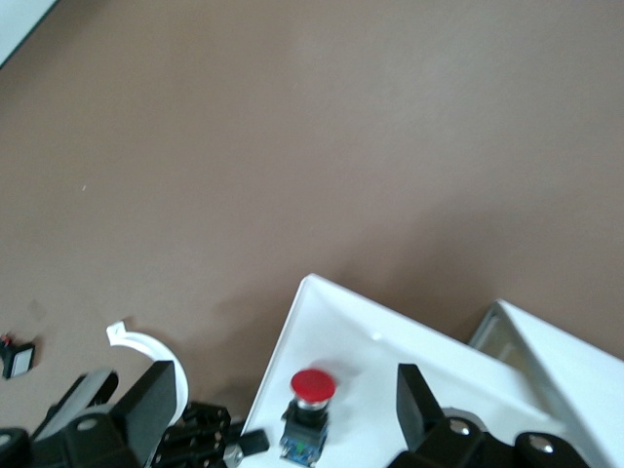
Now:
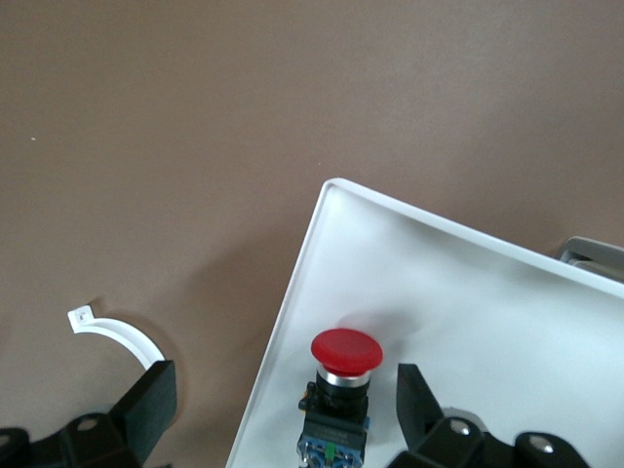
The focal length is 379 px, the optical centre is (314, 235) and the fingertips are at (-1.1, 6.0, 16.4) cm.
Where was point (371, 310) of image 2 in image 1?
[331, 358]
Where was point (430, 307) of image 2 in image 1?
[370, 359]
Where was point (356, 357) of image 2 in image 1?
[318, 390]
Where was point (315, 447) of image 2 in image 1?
[290, 444]
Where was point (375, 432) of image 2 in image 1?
[331, 436]
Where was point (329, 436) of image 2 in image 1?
[299, 438]
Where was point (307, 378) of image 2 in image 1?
[288, 399]
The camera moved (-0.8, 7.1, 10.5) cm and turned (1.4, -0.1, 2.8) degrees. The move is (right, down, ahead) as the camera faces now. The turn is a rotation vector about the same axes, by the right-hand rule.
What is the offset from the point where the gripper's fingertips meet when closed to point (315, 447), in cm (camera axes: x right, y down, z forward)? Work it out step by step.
Same point in image 1: (290, 444)
Lens distortion: small, but the point shifts too little to triangulate reliably
Estimated depth ≈ 19.2 cm
Right of the camera = (x - centre x) × depth / focal length = (315 - 314) × 19.2 / 379 = 0.1 cm
Down from the camera = (y - centre y) × depth / focal length = (447 - 235) × 19.2 / 379 = 10.7 cm
From the fingertips = (right, down, depth) - fingertips = (0.1, 10.7, 19.2) - (-1.1, 6.0, 16.4) = (1.2, 4.7, 2.8) cm
Would closing now pinch that exact spot? no
